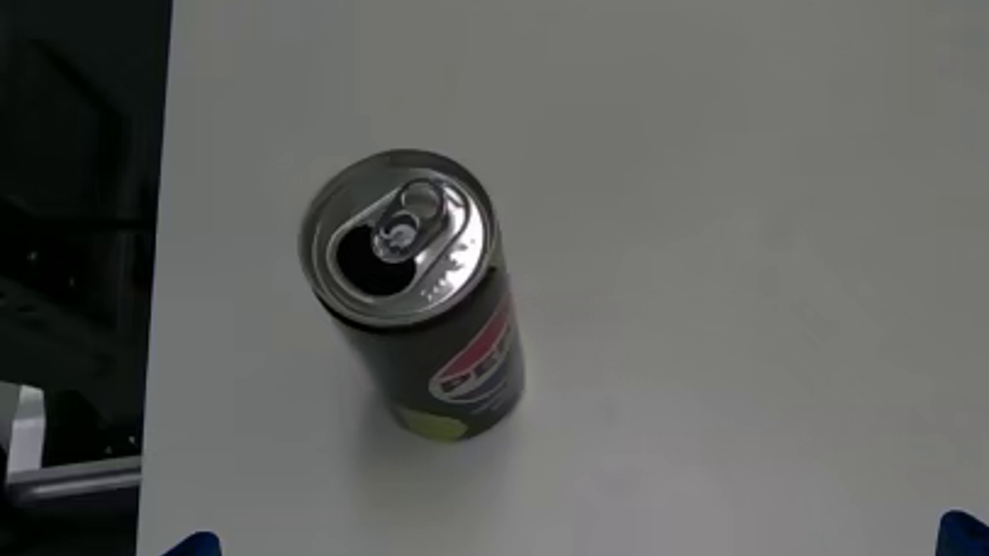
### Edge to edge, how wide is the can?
About 0.044 metres

